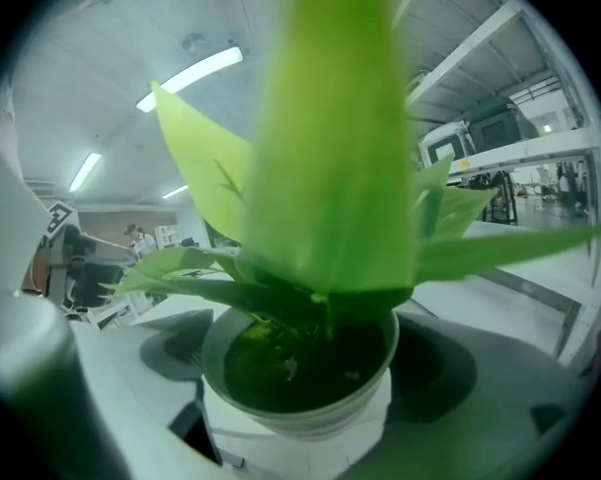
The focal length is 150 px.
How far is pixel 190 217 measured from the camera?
4545 mm

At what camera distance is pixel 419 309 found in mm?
901

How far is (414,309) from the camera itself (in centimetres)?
92.6

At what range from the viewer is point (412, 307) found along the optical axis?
97.9 centimetres

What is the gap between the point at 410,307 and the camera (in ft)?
3.24

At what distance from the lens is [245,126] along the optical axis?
7.408 feet
